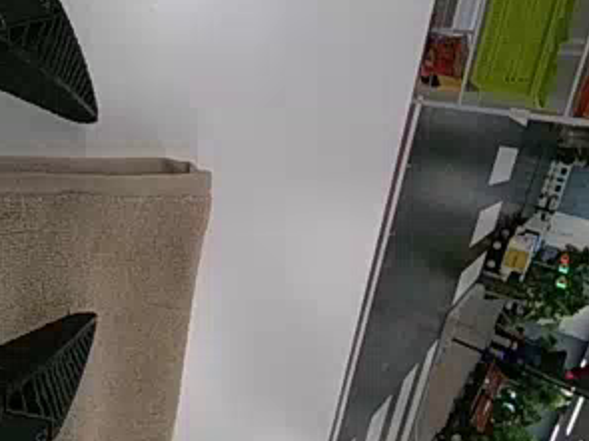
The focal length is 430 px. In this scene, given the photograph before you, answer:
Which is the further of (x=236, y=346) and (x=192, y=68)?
(x=236, y=346)

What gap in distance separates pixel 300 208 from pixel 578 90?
1112 mm

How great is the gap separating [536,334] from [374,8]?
414.47 inches

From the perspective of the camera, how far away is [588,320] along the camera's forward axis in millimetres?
10830

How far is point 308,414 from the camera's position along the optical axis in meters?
0.592

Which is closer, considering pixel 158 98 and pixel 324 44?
pixel 158 98

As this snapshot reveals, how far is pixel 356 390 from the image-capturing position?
3848mm

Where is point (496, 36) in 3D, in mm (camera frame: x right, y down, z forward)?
(576, -528, 1276)

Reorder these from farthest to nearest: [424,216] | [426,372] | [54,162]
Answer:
[426,372], [424,216], [54,162]

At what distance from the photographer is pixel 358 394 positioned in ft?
12.876

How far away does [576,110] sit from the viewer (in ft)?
3.900

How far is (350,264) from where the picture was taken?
557 mm

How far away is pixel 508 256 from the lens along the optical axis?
8.338 metres

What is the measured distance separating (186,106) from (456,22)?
142.0 cm

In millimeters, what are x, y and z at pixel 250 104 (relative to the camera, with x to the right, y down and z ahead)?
(-33, -86, 317)

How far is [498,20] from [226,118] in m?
1.257

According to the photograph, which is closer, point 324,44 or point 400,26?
point 324,44

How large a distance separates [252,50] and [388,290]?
3.638 metres

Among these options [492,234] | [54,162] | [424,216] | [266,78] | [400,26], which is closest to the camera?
[54,162]

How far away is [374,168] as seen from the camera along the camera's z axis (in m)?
0.526

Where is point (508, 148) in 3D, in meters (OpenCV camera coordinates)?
(3.195, -1.084, 6.728)

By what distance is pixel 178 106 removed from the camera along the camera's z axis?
0.271m

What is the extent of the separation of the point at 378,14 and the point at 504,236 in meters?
9.422
